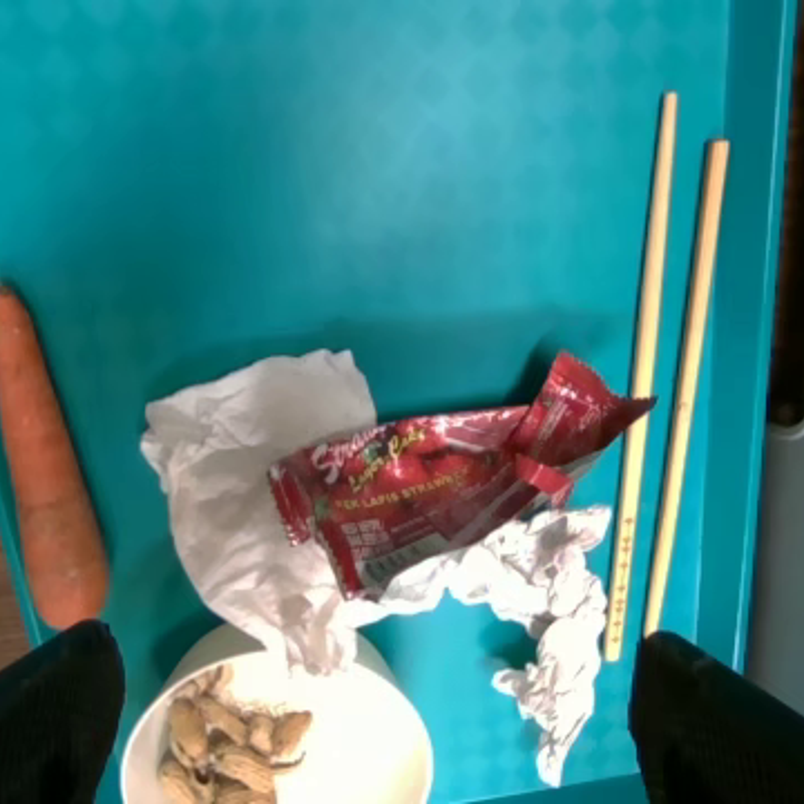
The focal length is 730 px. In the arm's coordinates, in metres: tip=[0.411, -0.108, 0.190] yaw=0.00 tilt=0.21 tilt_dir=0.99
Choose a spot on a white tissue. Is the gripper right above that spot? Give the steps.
White tissue: pixel (295, 400)
Spot straight below the gripper: (322, 358)
Offset right in the image ≈ -0.010 m
Offset up in the image ≈ -0.015 m
Image right, in the arm's axes = (cos(yaw), sin(yaw)) = (cos(0.00), sin(0.00)) = (1.000, 0.000)
Image up, in the arm's axes = (-sin(yaw), cos(yaw)) = (0.000, 1.000)
Move = offset right × image right + offset up × image up = -0.010 × (1.000, 0.000) + (-0.015) × (0.000, 1.000) = (-0.010, -0.015) m
New position = tip + move = (0.411, -0.108) + (-0.010, -0.015) = (0.401, -0.123) m
Length of the move = √((-0.010)² + (-0.015)²) = 0.018 m
Lined up (within 0.02 m)? 0.018 < 0.02, so yes
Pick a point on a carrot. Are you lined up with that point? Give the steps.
Carrot: pixel (68, 570)
Spot straight below the gripper: (322, 358)
Offset right in the image ≈ -0.094 m
Offset up in the image ≈ -0.074 m
Image right, in the arm's axes = (cos(yaw), sin(yaw)) = (cos(0.00), sin(0.00)) = (1.000, 0.000)
Image up, in the arm's axes = (-sin(yaw), cos(yaw)) = (0.000, 1.000)
Move = offset right × image right + offset up × image up = -0.094 × (1.000, 0.000) + (-0.074) × (0.000, 1.000) = (-0.094, -0.074) m
New position = tip + move = (0.411, -0.108) + (-0.094, -0.074) = (0.317, -0.182) m
Length of the move = √((-0.094)² + (-0.074)²) = 0.120 m
Lined up (within 0.02 m)? 0.120 ≥ 0.02, so no
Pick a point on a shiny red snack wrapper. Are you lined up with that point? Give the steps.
Shiny red snack wrapper: pixel (400, 492)
Spot straight below the gripper: (322, 358)
Offset right in the image ≈ 0.026 m
Offset up in the image ≈ -0.043 m
Image right, in the arm's axes = (cos(yaw), sin(yaw)) = (cos(0.00), sin(0.00)) = (1.000, 0.000)
Image up, in the arm's axes = (-sin(yaw), cos(yaw)) = (0.000, 1.000)
Move = offset right × image right + offset up × image up = 0.026 × (1.000, 0.000) + (-0.043) × (0.000, 1.000) = (0.026, -0.043) m
New position = tip + move = (0.411, -0.108) + (0.026, -0.043) = (0.437, -0.151) m
Length of the move = √(0.026² + (-0.043)²) = 0.050 m
Lined up (within 0.02 m)? 0.050 ≥ 0.02, so no
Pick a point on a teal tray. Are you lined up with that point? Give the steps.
Teal tray: pixel (255, 179)
Spot straight below the gripper: (322, 358)
Offset right in the image ≈ -0.023 m
Offset up in the image ≈ 0.063 m
Image right, in the arm's axes = (cos(yaw), sin(yaw)) = (cos(0.00), sin(0.00)) = (1.000, 0.000)
Image up, in the arm's axes = (-sin(yaw), cos(yaw)) = (0.000, 1.000)
Move = offset right × image right + offset up × image up = -0.023 × (1.000, 0.000) + 0.063 × (0.000, 1.000) = (-0.023, 0.063) m
New position = tip + move = (0.411, -0.108) + (-0.023, 0.063) = (0.388, -0.045) m
Length of the move = √((-0.023)² + 0.063²) = 0.067 m
Lined up (within 0.02 m)? 0.067 ≥ 0.02, so no
